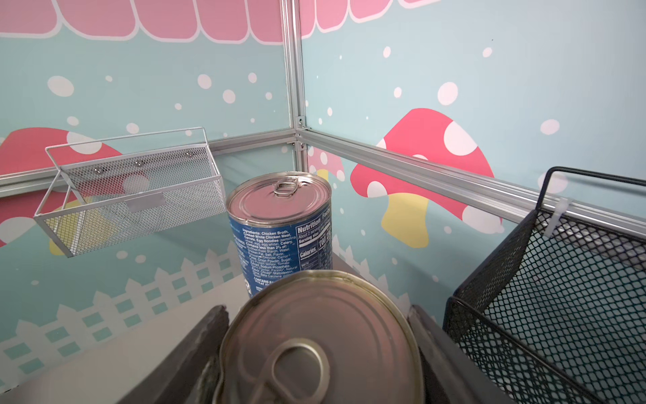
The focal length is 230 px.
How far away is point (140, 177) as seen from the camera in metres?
0.478

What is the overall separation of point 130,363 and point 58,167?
400 millimetres

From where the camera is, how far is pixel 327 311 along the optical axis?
95 mm

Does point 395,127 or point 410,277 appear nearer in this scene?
point 395,127

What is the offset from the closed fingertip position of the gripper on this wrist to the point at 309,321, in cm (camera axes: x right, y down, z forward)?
(-0.2, -0.2, -0.2)

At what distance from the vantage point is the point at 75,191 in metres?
0.427

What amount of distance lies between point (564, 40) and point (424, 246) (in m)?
0.297

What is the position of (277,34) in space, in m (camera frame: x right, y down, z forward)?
(-0.098, -0.361, 0.551)

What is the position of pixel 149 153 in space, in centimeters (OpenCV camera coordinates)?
(-34.5, -7.6, 46.5)

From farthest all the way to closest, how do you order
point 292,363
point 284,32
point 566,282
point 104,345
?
point 284,32 > point 566,282 > point 104,345 > point 292,363

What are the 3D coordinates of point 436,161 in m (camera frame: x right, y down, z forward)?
(0.184, -0.045, 0.348)

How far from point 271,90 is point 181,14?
0.220 meters

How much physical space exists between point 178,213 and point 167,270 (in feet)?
0.901

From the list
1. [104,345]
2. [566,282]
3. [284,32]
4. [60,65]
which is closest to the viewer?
[104,345]

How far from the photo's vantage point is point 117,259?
0.521 m

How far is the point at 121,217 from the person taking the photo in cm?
36.6

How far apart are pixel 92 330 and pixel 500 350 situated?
795mm

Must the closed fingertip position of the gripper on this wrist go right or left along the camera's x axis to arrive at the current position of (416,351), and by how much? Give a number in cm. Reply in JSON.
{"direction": "right", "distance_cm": 3.6}

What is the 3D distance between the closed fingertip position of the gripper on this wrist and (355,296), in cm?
2.0

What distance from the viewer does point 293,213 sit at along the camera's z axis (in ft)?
0.520

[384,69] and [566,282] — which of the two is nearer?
[566,282]

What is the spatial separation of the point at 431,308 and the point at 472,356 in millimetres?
284

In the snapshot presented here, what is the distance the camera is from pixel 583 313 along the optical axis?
0.782ft

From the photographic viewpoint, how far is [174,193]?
1.282ft

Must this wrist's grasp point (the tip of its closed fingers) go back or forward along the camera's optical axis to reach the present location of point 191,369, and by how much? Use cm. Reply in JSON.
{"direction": "back", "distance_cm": 1.9}

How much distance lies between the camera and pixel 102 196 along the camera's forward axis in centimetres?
45.5
